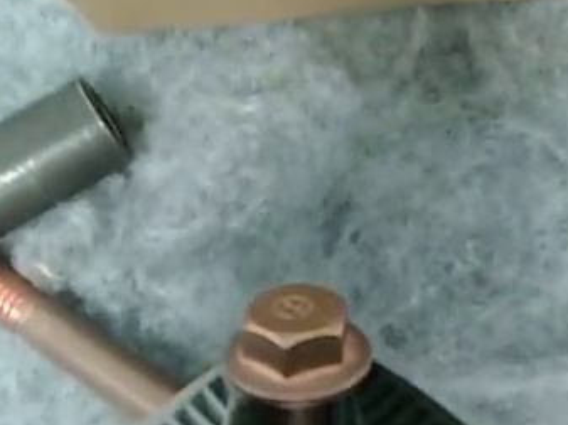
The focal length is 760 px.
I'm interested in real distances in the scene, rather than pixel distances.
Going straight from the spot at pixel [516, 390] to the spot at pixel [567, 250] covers 2.8 centimetres.
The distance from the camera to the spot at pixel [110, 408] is 15.0 centimetres.
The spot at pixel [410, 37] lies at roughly 14.8 centimetres from the camera.
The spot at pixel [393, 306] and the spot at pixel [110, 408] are 5.9 centimetres apart.
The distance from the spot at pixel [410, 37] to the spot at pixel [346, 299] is 5.2 centimetres.
